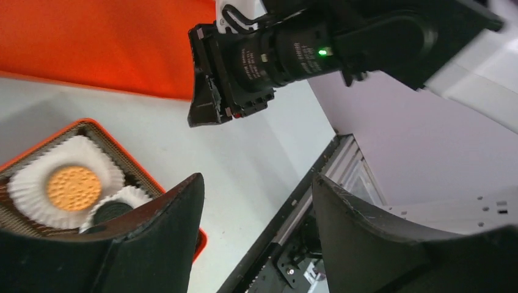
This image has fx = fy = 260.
Query: Which vertical edge of the picture, left or right, is furthest from the orange lid?
Result: Right.
Query: If the photo were flipped horizontally, which side would the orange cookie be on, left or right?
Result: Right.
